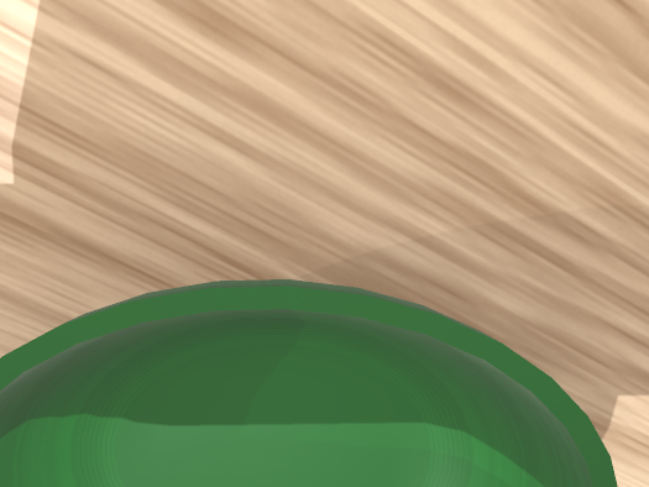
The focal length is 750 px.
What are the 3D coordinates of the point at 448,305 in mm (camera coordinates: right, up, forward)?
(18, -9, 109)

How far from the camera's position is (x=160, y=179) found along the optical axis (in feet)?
0.317

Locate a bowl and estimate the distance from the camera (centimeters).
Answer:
(266, 436), 11.7 centimeters

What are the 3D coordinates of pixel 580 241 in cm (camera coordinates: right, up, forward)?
(3.5, 0.0, 10.4)

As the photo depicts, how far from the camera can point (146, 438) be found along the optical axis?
0.116 m

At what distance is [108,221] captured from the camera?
10.0 centimetres

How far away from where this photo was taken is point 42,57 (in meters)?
0.088

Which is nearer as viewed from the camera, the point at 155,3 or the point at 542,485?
the point at 155,3

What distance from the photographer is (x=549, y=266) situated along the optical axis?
0.347ft

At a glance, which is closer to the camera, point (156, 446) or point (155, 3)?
point (155, 3)

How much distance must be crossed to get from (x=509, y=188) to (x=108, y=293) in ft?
0.188

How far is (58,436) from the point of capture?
111 millimetres

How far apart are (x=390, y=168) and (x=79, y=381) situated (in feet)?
0.170

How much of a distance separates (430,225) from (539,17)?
0.030 metres

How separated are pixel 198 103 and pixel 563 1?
0.044 metres

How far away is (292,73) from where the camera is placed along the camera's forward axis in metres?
0.090

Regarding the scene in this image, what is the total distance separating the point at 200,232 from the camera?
10.1 cm
